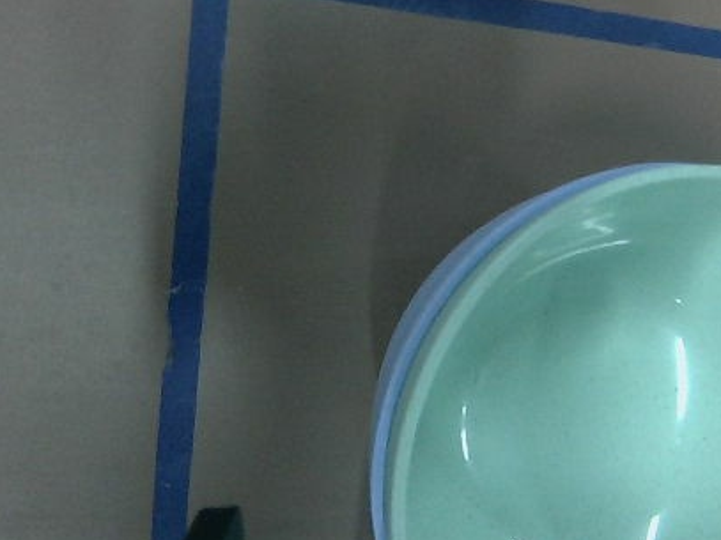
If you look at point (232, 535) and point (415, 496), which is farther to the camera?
point (415, 496)

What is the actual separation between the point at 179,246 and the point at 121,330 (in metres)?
0.029

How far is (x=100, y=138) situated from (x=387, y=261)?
0.299 ft

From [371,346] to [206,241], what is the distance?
0.060 m

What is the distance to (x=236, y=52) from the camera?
9.48 inches

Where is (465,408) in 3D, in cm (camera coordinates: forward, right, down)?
(25.8, 3.3, 4.3)

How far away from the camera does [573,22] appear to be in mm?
261

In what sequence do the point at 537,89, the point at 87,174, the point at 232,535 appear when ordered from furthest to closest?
the point at 537,89, the point at 87,174, the point at 232,535

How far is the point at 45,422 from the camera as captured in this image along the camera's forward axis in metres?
0.245

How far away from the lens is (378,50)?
24.9 centimetres

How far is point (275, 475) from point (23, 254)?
3.88 inches

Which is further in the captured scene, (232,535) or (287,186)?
(287,186)

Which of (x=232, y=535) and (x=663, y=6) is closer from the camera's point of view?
(x=232, y=535)

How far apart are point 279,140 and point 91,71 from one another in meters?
0.055

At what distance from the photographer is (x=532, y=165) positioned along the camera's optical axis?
10.38 inches

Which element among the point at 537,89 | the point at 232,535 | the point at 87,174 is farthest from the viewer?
the point at 537,89

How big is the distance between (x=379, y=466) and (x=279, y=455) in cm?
7.4

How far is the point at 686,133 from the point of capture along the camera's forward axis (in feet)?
0.900

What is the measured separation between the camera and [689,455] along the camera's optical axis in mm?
266

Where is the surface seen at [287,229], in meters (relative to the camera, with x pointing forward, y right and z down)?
(0.250, -0.022, -0.012)

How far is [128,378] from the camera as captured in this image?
24.8cm

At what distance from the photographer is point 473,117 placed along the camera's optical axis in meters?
0.258

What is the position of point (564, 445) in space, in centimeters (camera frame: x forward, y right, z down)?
(27.0, 6.7, 5.8)
